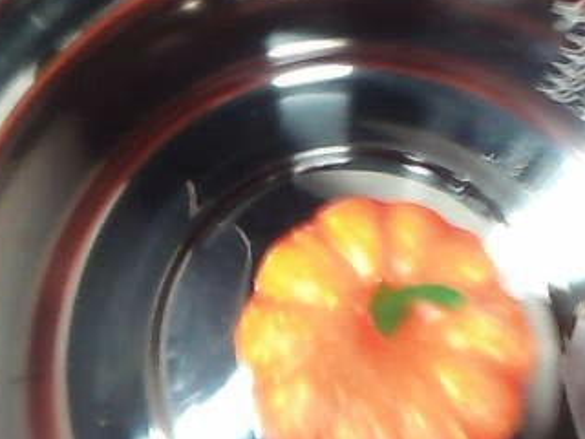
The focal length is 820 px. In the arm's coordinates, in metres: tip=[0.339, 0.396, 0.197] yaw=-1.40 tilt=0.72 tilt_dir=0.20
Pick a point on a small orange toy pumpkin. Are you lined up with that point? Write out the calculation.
Small orange toy pumpkin: pixel (392, 350)
Where the gripper would land if it went straight down: (284, 382)
Offset right in the image ~ 0.026 m
Offset up in the image ~ 0.008 m
Image right, in the arm's axes = (cos(yaw), sin(yaw)) = (cos(-1.40), sin(-1.40)) = (0.170, -0.985)
Image up, in the arm's axes = (-sin(yaw), cos(yaw)) = (0.985, 0.170)
Move = offset right * image right + offset up * image up = 0.026 * (0.170, -0.985) + 0.008 * (0.985, 0.170) = (0.012, -0.024) m
Goal = tip + move = (0.339, 0.396) + (0.012, -0.024) = (0.351, 0.372) m
Distance to move = sqrt(0.012**2 + (-0.024)**2) = 0.027 m
Lined up (within 0.02 m)? 0.027 >= 0.02, so no
